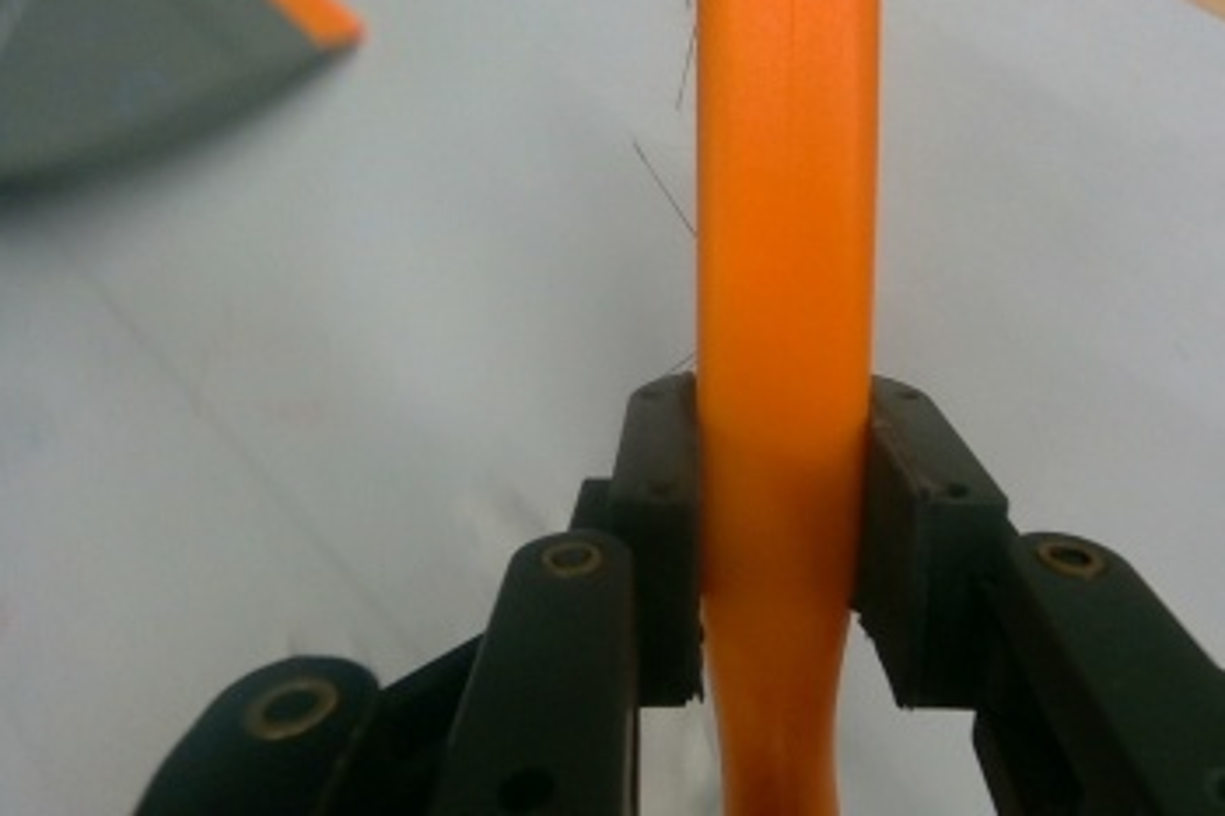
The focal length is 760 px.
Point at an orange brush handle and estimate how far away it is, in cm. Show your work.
Location: (785, 71)
Opposite edges: (701, 394), (866, 396)
Size in the image = sqrt((866 - 701)^2 + (396 - 394)^2) = 165 px
Physical size: about 2.0 cm
Distance from the camera = focal length * physical size / size in the image = 760 * 2.0 / 165 = 9.2 cm
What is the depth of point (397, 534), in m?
0.21
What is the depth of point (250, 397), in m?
0.23
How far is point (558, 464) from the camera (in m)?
0.21
